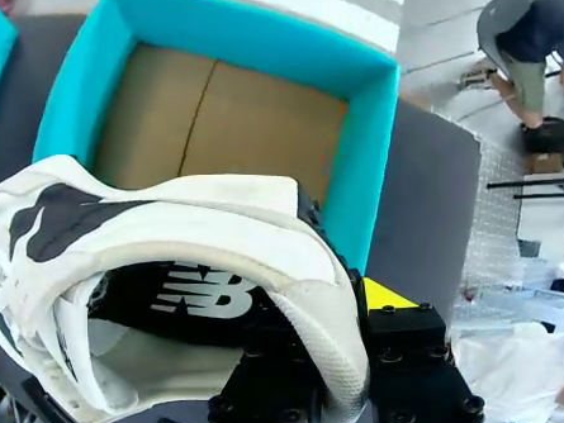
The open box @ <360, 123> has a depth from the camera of 31.1 centimetres.
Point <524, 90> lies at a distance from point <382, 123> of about 127.7 centimetres.
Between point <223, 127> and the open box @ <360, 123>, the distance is 18.4 centimetres.
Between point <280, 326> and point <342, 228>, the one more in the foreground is point <280, 326>.
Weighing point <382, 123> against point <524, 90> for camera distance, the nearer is point <382, 123>.
